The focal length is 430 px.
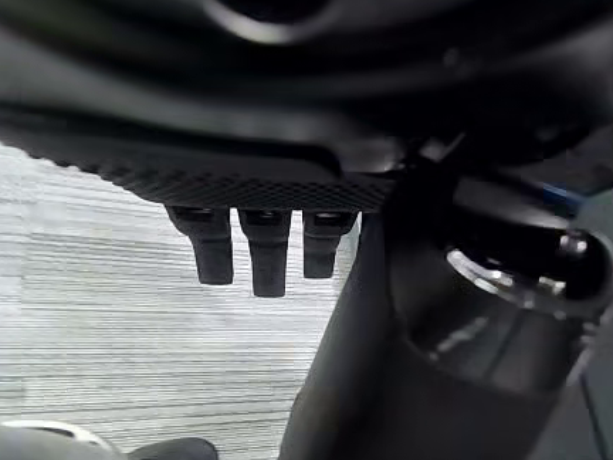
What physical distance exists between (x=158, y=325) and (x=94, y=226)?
16.8 centimetres

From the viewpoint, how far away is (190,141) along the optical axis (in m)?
0.063

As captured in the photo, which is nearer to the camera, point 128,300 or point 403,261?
point 403,261

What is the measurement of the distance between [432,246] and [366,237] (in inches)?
0.43

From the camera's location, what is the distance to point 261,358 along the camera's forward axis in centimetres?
60.5

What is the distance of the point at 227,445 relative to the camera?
545 mm

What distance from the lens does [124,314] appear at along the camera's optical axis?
57.8 centimetres

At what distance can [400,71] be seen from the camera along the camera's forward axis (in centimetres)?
5.3

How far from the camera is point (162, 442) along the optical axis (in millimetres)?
505

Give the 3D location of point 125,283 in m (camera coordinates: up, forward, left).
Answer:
(-0.075, 0.596, 0.250)

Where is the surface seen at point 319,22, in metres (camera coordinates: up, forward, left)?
(0.023, 0.052, -0.002)

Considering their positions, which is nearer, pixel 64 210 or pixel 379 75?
pixel 379 75

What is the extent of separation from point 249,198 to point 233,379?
55.3 cm

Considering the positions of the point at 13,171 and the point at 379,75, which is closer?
the point at 379,75

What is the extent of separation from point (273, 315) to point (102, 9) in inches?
23.88

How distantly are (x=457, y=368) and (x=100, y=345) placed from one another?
595 mm

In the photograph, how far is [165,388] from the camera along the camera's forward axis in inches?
21.77

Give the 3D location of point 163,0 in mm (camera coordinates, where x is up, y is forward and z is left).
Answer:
(24, 50, 15)

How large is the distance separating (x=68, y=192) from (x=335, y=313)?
0.659 meters

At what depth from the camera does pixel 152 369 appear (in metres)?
0.559

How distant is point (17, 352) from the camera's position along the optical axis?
527mm
